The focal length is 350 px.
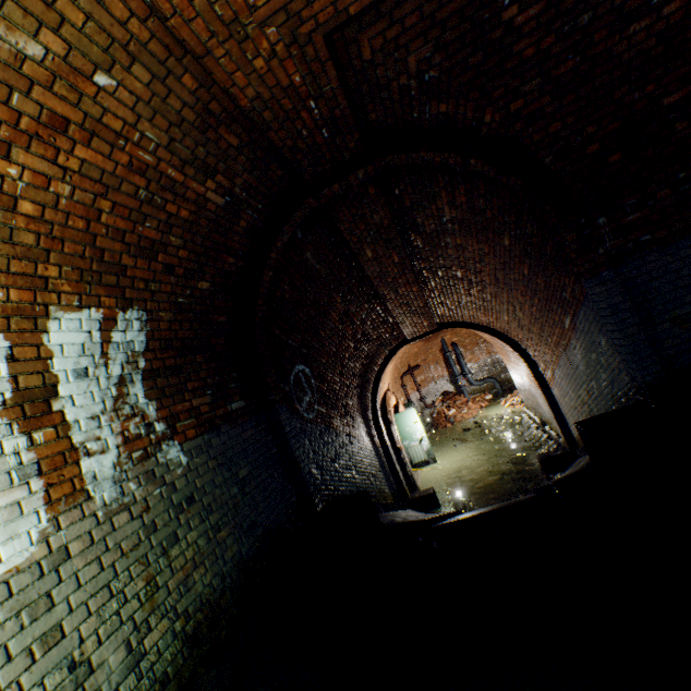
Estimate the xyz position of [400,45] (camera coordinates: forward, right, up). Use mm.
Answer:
(2914, 466, 2504)

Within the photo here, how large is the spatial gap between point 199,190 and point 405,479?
9.22 metres

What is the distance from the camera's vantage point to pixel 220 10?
2141mm

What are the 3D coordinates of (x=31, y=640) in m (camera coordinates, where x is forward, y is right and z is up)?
(1.87, -1.68, -1.58)

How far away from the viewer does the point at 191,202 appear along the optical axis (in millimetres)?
3376

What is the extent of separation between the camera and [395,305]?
768 centimetres

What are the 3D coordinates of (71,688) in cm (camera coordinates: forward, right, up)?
(194, -152, -191)

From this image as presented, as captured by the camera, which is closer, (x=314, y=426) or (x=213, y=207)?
(x=213, y=207)

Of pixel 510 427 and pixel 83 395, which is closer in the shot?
pixel 83 395

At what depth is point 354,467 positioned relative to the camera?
7274 millimetres

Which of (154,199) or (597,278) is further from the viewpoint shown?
(597,278)

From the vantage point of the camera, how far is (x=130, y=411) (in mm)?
2919

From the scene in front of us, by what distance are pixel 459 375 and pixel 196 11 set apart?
56.3ft

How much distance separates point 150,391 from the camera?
318 cm

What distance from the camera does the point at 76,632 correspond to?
206cm

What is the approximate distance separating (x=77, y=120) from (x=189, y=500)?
3.00 metres

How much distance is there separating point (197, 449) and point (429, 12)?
432 cm

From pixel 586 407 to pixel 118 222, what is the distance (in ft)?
25.3

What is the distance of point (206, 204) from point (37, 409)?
7.65 ft

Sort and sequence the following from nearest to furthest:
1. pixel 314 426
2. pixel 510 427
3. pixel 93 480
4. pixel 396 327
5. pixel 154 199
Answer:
pixel 93 480 < pixel 154 199 < pixel 314 426 < pixel 396 327 < pixel 510 427

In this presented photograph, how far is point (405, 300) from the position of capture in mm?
7600

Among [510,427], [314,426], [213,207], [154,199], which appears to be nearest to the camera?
[154,199]

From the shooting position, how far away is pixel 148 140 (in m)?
2.68
